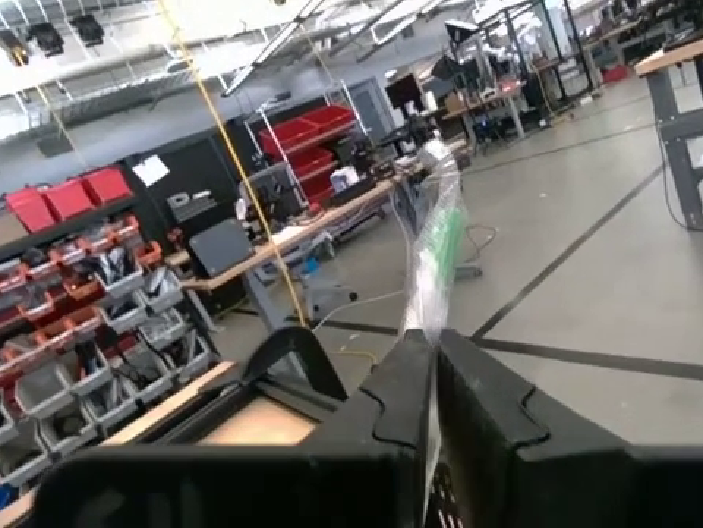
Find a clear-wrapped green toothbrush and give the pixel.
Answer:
[435,251]

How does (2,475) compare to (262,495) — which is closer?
(262,495)

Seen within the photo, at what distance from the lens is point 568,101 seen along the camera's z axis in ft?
18.163

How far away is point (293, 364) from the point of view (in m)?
0.542

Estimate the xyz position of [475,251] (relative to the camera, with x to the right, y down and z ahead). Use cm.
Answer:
(88.2, -8.7, 329.8)

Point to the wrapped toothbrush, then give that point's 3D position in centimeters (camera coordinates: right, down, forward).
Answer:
(426, 324), at (1.7, 1.3, 10.3)

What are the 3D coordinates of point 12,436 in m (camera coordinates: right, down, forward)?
(-1.202, 0.613, 1.750)

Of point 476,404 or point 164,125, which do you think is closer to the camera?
point 476,404

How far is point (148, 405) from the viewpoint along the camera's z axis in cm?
196.7

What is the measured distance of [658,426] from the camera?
1.225 meters

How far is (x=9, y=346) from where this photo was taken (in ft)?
5.881

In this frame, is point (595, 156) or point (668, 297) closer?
point (668, 297)

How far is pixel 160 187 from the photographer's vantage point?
4.755m

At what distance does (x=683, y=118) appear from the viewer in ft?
6.330

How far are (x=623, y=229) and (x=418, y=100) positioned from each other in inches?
105.77

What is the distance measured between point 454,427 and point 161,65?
17.808 ft

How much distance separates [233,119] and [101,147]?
1.316m

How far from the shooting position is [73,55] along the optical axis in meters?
4.248

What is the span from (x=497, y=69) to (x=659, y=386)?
5.031 metres
